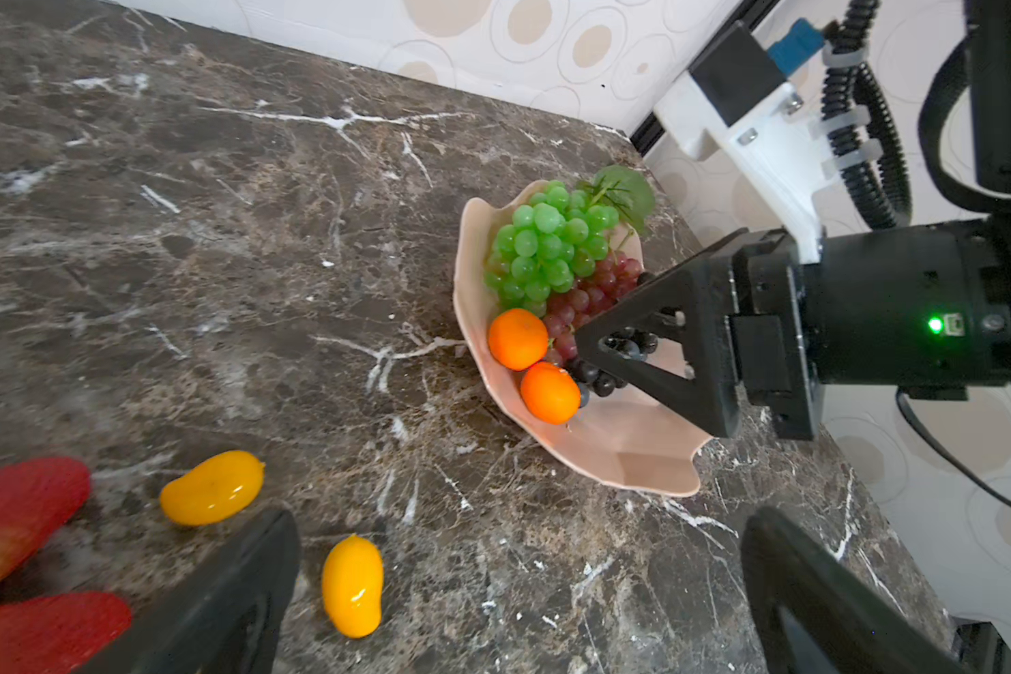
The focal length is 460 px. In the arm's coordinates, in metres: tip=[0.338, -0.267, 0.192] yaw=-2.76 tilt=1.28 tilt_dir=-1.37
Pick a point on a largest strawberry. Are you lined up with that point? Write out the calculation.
Largest strawberry: at (12, 503)
Going straight down, the gripper lands at: (309, 656)
Error right in the picture ≈ -0.122 m
Error up in the picture ≈ 0.034 m
Picture right, in the arm's axes = (cos(yaw), sin(yaw)) = (cos(-2.76), sin(-2.76)) = (-0.928, -0.372)
Picture up, in the arm's axes = (-sin(yaw), cos(yaw)) = (0.372, -0.928)
Move = error right * picture right + error up * picture up = -0.122 * (-0.928, -0.372) + 0.034 * (0.372, -0.928) = (0.126, 0.014) m
Target = tip + move = (0.338, -0.267) + (0.126, 0.014) = (0.464, -0.253) m
Length of the move = sqrt(0.126^2 + 0.014^2) = 0.127 m
Lined up (within 0.02 m)? 0.127 >= 0.02, so no
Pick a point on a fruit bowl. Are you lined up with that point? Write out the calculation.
Fruit bowl: at (626, 441)
Going straight down, the gripper lands at: (309, 656)
Error right in the picture ≈ 0.188 m
Error up in the picture ≈ 0.126 m
Picture right, in the arm's axes = (cos(yaw), sin(yaw)) = (cos(-2.76), sin(-2.76)) = (-0.928, -0.372)
Picture up, in the arm's axes = (-sin(yaw), cos(yaw)) = (0.372, -0.928)
Move = error right * picture right + error up * picture up = 0.188 * (-0.928, -0.372) + 0.126 * (0.372, -0.928) = (-0.128, -0.187) m
Target = tip + move = (0.338, -0.267) + (-0.128, -0.187) = (0.210, -0.454) m
Length of the move = sqrt((-0.128)^2 + (-0.187)^2) = 0.227 m
Lined up (within 0.02 m)? 0.227 >= 0.02, so no
